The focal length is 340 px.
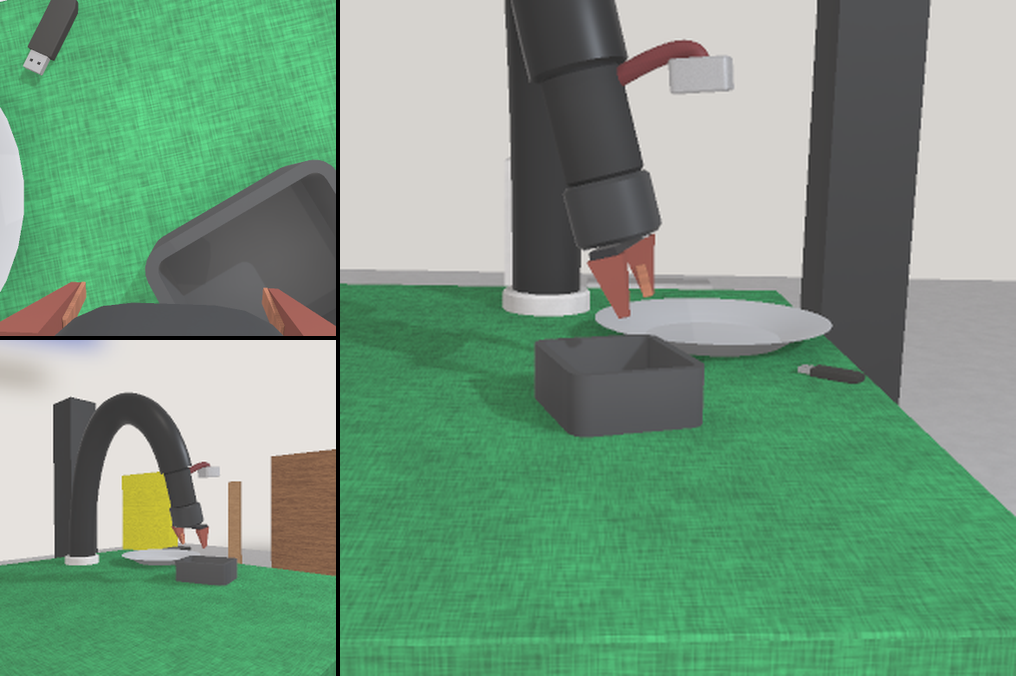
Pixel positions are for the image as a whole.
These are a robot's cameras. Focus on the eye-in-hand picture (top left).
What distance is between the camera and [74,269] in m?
0.213

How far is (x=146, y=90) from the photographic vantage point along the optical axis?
0.717 feet

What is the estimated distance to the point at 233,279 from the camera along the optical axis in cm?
20.6

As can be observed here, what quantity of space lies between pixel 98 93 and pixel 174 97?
49 mm

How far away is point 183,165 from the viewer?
0.703 feet

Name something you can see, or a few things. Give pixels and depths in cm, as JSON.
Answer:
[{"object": "tray", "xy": [288, 256], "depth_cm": 20.5}, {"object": "USB stick", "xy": [51, 32], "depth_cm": 21.6}]

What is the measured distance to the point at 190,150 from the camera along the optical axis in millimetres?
215

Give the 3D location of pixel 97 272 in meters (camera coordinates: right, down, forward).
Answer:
(-0.043, 0.064, 0.213)

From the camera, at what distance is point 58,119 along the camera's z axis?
220 mm

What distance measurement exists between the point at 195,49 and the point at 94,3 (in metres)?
0.073

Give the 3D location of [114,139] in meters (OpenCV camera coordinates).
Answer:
(-0.034, -0.018, 0.218)

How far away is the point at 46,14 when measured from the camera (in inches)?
8.56

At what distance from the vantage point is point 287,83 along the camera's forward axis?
0.215 metres
